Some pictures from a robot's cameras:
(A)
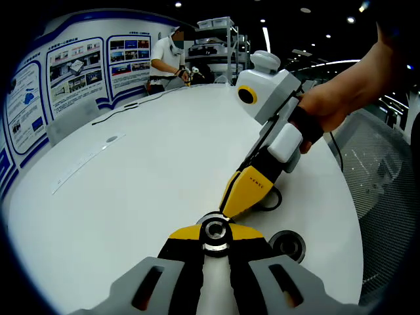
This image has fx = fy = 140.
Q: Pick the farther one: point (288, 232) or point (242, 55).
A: I'd go with point (242, 55).
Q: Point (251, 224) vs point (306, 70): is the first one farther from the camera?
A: No
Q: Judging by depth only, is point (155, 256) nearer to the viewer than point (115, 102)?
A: Yes
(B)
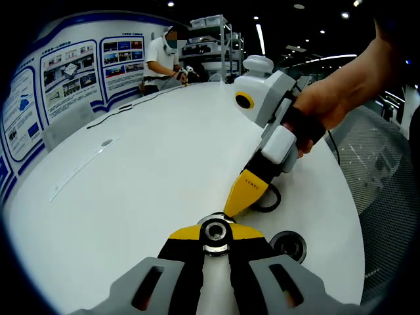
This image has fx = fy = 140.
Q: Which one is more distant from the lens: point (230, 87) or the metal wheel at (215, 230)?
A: Point (230, 87).
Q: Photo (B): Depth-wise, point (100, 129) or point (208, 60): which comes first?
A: Should be point (100, 129).
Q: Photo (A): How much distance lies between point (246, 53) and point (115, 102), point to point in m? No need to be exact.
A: Approximately 3.0 meters.
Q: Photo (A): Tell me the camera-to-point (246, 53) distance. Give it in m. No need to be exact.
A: 2.5 meters or so.
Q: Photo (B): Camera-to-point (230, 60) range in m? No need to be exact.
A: 2.3 meters or so.
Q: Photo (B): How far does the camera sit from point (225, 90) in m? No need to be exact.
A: Estimated at 0.9 meters.
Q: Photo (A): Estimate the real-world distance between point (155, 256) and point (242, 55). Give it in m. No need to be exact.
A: 3.6 meters or so.
